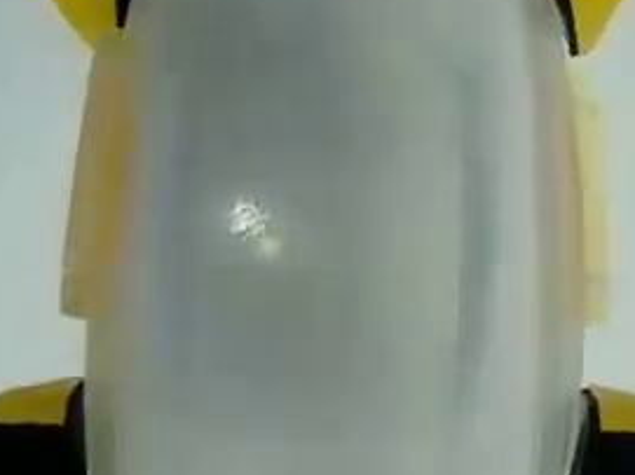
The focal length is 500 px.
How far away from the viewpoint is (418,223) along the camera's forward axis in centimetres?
14.8

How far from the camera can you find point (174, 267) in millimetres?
143

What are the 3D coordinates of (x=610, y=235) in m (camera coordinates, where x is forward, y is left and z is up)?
(0.180, -0.121, -0.004)

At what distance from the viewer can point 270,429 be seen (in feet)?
0.446

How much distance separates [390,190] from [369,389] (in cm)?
6.0

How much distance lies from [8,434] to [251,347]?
75 mm

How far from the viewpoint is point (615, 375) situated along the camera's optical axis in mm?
175

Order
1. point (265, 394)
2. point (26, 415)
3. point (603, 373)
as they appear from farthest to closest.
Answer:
point (603, 373)
point (265, 394)
point (26, 415)

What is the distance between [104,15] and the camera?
0.111 metres

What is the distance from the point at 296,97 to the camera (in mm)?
151

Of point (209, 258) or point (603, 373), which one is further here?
point (603, 373)

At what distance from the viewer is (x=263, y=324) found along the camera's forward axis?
0.141 meters

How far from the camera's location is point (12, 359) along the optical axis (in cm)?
15.6

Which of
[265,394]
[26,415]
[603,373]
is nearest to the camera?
[26,415]

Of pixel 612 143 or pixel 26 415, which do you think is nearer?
pixel 26 415

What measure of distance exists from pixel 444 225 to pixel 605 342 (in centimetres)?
9.7

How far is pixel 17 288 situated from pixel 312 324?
110mm

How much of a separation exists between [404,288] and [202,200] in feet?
0.216

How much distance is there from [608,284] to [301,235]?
0.425 ft

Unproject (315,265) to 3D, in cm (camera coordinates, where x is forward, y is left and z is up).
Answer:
(14.4, 0.1, -0.8)

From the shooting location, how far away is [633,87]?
189 mm

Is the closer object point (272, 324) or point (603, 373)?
point (272, 324)

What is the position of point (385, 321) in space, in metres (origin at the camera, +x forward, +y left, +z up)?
(0.143, -0.020, -0.025)
